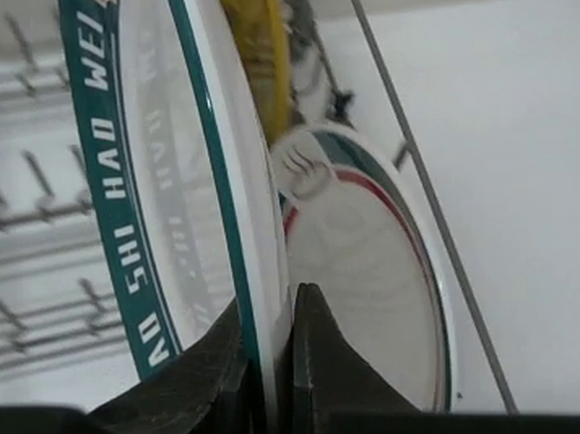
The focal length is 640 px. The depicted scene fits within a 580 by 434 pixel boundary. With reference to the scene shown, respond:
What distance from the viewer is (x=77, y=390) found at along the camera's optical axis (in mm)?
407

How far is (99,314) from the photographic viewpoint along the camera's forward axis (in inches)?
16.73

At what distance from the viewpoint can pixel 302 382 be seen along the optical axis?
0.088 meters

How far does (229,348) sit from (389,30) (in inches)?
20.30

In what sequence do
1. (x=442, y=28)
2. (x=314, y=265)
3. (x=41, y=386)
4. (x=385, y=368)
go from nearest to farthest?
(x=385, y=368)
(x=314, y=265)
(x=41, y=386)
(x=442, y=28)

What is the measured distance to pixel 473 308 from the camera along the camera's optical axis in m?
0.460

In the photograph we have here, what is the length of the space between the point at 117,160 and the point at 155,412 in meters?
0.193

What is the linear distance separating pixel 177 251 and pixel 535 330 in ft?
1.048

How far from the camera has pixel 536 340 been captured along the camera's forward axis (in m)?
0.454

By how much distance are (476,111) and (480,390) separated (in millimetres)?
236

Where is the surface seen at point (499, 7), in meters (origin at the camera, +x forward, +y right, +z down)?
(0.596, 0.198, -0.198)

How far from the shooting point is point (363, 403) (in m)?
0.079

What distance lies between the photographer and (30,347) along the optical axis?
410 mm

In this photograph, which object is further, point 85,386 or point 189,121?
point 85,386

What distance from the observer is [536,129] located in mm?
537

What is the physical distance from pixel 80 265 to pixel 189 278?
231mm

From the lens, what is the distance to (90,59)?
0.240 metres

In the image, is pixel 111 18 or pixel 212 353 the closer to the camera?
pixel 212 353

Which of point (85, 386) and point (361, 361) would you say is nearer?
point (361, 361)

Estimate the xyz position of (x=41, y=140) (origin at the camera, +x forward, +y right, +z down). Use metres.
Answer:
(0.471, -0.182, -0.056)

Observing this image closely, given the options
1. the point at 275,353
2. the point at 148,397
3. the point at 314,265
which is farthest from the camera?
the point at 314,265

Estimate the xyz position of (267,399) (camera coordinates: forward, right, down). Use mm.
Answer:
(102, -4, 29)

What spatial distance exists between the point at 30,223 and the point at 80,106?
217 millimetres
